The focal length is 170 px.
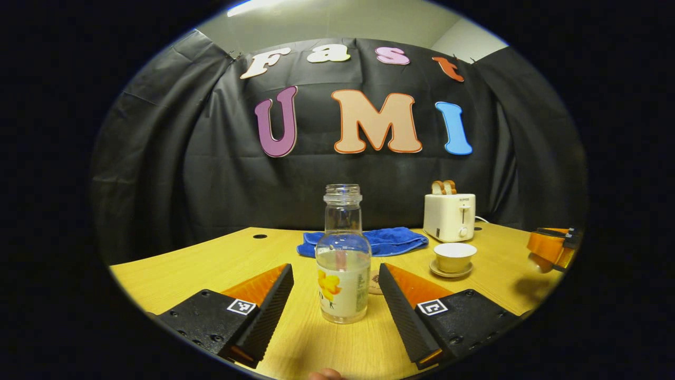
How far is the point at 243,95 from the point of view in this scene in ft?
2.21

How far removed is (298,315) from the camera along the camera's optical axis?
0.19 metres

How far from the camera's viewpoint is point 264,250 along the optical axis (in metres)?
0.48

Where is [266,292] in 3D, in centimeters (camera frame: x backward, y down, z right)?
(-9.0, 7.8, -4.9)

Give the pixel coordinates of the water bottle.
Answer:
[343, 266]

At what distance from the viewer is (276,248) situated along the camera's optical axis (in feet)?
1.63

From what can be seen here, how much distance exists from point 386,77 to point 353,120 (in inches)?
14.26

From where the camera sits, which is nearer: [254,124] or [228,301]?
[228,301]

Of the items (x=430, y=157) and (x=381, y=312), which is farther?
(x=430, y=157)

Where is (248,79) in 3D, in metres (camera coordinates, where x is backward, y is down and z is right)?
(-0.667, -0.747, -0.513)

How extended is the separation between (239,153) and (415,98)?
0.90 meters

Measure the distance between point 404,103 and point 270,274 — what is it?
2.758 ft

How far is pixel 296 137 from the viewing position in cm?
66.9

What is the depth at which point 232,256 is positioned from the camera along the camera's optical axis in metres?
0.40

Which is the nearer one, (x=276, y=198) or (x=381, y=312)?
(x=381, y=312)

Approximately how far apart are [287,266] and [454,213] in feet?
1.62

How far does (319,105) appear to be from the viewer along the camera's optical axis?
0.66m

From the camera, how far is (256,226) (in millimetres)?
716
